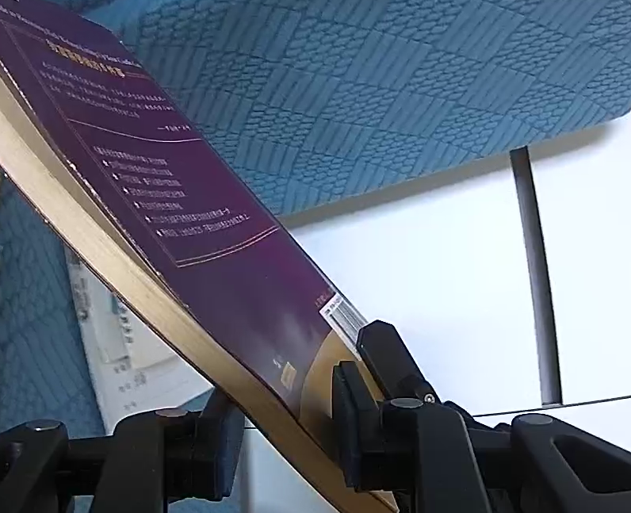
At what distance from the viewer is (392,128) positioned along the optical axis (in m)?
0.590

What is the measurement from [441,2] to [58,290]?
375 millimetres

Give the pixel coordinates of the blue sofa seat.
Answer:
[374,1]

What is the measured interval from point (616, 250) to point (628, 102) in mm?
183

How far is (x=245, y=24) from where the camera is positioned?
436mm

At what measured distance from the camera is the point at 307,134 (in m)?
0.587

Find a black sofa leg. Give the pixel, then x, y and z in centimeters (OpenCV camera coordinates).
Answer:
(537, 277), at (27.0, 2.7, 68.9)

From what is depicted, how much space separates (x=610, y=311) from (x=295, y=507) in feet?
1.498

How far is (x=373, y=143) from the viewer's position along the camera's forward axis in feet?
1.999

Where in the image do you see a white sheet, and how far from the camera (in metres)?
(129,357), 0.483 metres

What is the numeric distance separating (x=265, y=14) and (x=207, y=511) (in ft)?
1.540

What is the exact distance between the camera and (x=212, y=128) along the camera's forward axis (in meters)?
0.589

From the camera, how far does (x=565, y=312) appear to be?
668 mm

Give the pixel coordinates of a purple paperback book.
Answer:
(138, 152)

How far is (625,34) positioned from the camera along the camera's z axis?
1.583ft

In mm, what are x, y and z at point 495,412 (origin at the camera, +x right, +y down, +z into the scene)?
(212, 183, 661)

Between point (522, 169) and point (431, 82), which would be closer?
point (431, 82)

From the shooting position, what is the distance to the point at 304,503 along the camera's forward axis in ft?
2.316

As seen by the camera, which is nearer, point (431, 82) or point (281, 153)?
point (431, 82)

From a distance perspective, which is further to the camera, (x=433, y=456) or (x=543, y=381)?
(x=543, y=381)

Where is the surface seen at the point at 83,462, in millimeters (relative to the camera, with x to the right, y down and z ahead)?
(-37, 34, 87)
